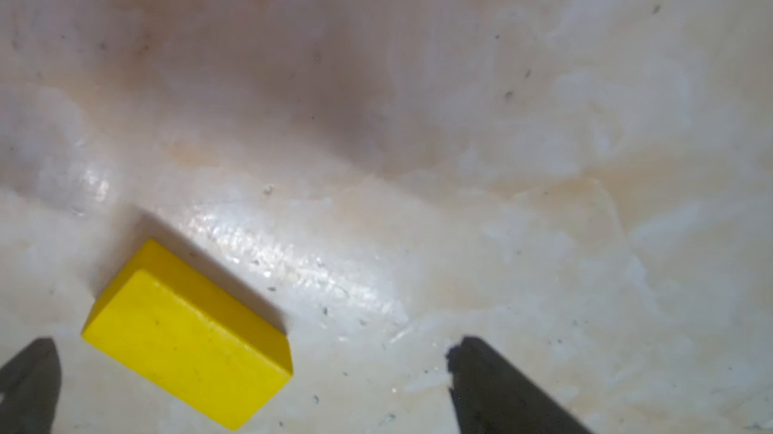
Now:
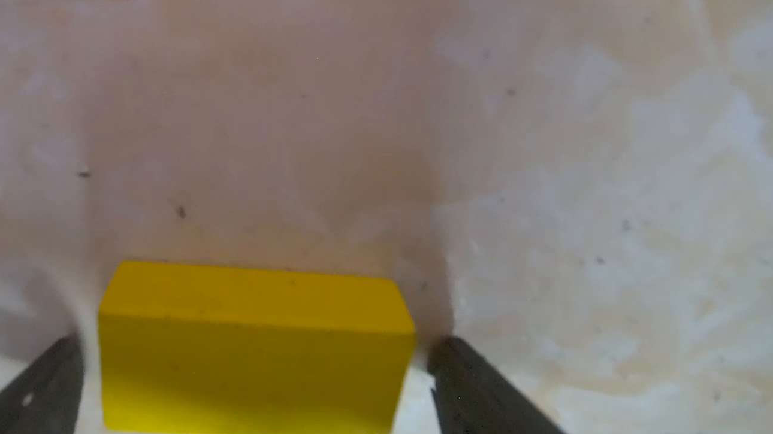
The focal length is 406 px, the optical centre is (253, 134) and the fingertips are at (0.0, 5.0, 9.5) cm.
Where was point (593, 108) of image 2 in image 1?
[561, 262]
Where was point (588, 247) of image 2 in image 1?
[553, 334]
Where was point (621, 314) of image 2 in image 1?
[570, 372]
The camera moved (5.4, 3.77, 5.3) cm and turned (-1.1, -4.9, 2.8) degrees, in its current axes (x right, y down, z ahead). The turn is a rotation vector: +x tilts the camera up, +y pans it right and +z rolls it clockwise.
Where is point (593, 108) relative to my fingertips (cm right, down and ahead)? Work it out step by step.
Same point in image 1: (561, 262)
Lens distortion: small, but non-square pixels can throw off triangulation
Depth ≈ 7.7 cm
Right of the camera = (x − centre x) × depth ÷ focal length = (593 − 253) × 7.7 ÷ 406 = 6.4 cm
Down from the camera = (y − centre y) × depth ÷ focal length = (108 − 134) × 7.7 ÷ 406 = -0.5 cm
Offset = (right, down, depth) − fingertips = (6.4, -0.5, 7.7) − (0.0, 5.0, 9.5) = (6.4, -5.5, -1.8) cm
Would closing now pinch that exact spot? no
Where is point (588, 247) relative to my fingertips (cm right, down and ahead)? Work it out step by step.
Same point in image 1: (553, 334)
Lens distortion: small, but non-square pixels can throw off triangulation
Depth ≈ 8.7 cm
Right of the camera = (x − centre x) × depth ÷ focal length = (588 − 253) × 8.7 ÷ 406 = 7.2 cm
Down from the camera = (y − centre y) × depth ÷ focal length = (247 − 134) × 8.7 ÷ 406 = 2.4 cm
Offset = (right, down, depth) − fingertips = (7.2, 2.4, 8.7) − (0.0, 5.0, 9.5) = (7.2, -2.6, -0.8) cm
Would closing now pinch that exact spot? no
